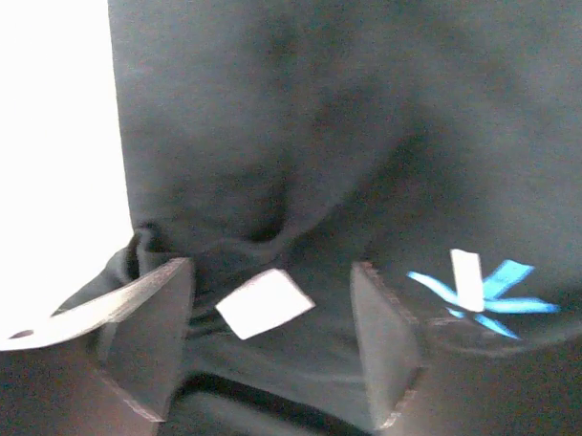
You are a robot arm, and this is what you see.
Judging by depth only, is the spot at pixel <360, 14> nearer to the viewer than the white neck label at pixel <265, 302>? It may not be in the frame, in which case answer "N/A".
=> Yes.
How far away from the viewer does the spot at pixel <78, 228> sit? Report lengths in inches.
=> Roughly 7.3 inches.
At what distance from the camera does the spot at pixel <338, 319> appear? Report lengths in inches.
=> Roughly 6.9 inches.
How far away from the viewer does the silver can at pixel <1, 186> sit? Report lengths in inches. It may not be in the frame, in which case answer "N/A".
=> N/A
